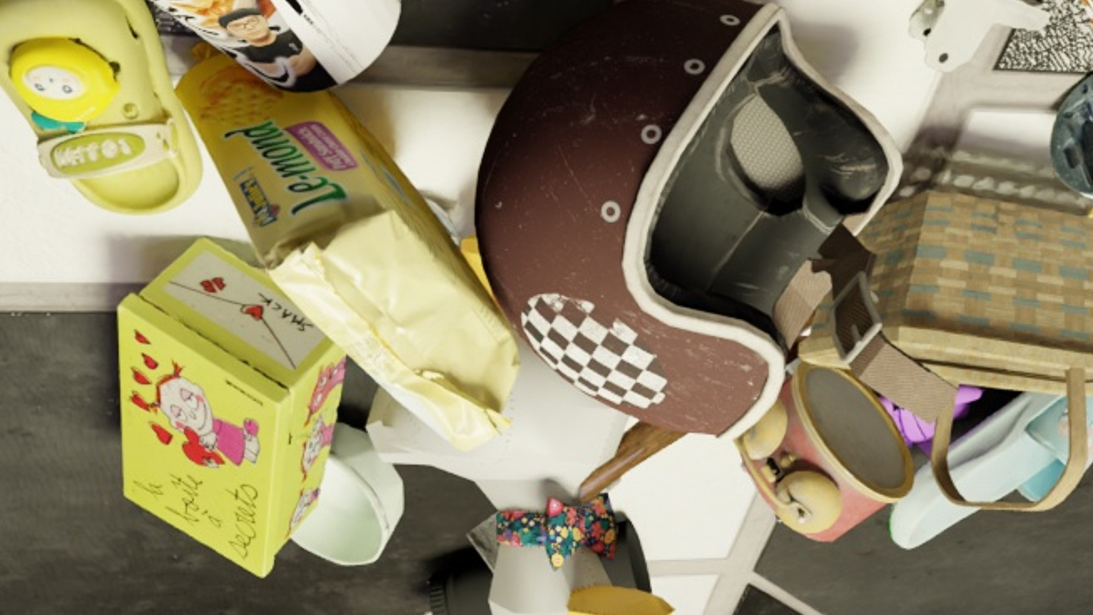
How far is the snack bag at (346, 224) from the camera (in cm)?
80.1
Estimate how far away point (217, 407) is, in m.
0.966
